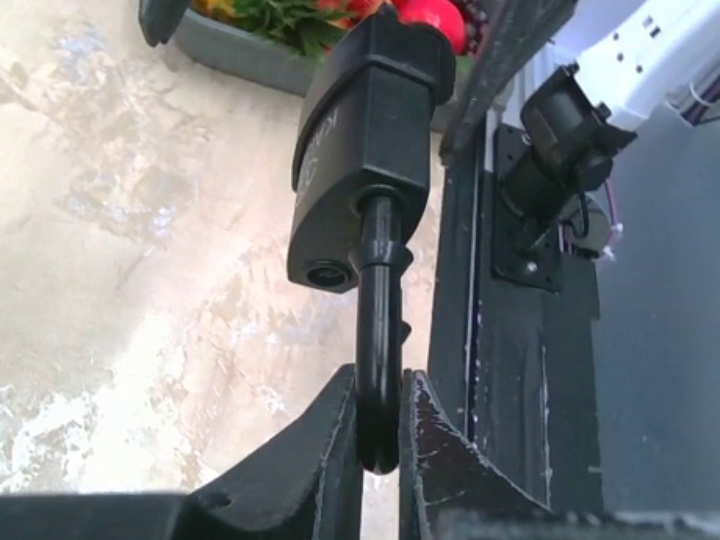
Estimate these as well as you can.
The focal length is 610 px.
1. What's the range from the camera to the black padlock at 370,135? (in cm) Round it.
14 cm
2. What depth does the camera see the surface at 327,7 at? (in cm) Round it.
53 cm
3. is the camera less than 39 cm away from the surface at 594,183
no
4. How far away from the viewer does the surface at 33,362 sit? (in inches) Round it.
16 in
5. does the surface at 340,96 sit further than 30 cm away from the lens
no
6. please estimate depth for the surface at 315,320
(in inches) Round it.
19 in
